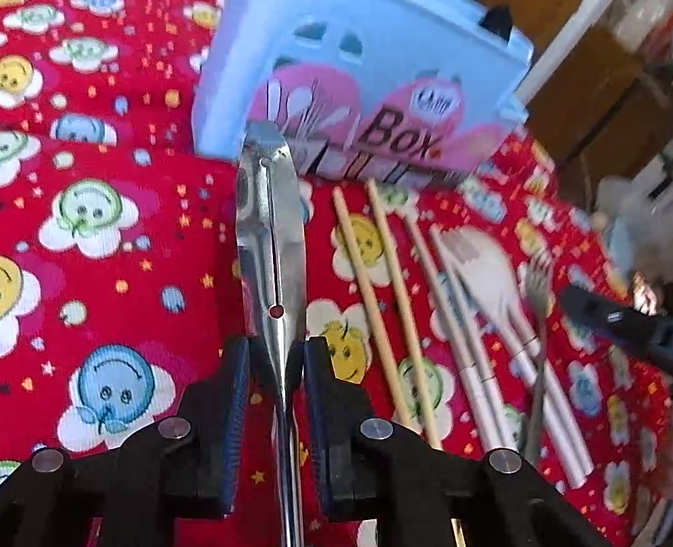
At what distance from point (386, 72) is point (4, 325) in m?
0.184

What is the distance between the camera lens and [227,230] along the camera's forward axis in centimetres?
16.9

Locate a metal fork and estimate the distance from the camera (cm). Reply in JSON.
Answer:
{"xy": [538, 290], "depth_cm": 25.6}

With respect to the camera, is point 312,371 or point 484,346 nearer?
point 312,371

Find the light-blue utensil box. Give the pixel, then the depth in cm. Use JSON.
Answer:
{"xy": [356, 74], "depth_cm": 16.7}

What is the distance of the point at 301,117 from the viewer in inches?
7.12

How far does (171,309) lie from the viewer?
5.52 inches

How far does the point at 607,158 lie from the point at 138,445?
1.026 meters

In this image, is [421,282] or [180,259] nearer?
[180,259]

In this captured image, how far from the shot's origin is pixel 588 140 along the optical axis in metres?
0.609

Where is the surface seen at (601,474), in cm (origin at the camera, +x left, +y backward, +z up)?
(-16.4, -19.5, -12.3)

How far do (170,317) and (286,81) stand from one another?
107 millimetres

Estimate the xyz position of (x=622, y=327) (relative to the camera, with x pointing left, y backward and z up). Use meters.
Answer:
(-0.161, -0.192, -0.033)

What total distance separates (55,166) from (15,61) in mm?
92

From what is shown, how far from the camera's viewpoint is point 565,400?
0.670ft

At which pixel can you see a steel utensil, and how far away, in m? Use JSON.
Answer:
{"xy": [272, 237], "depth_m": 0.120}

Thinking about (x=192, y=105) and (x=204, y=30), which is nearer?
(x=192, y=105)

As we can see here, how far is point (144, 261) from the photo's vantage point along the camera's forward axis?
0.472 feet

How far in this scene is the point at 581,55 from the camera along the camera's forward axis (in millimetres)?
1112

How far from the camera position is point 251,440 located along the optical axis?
0.431 ft
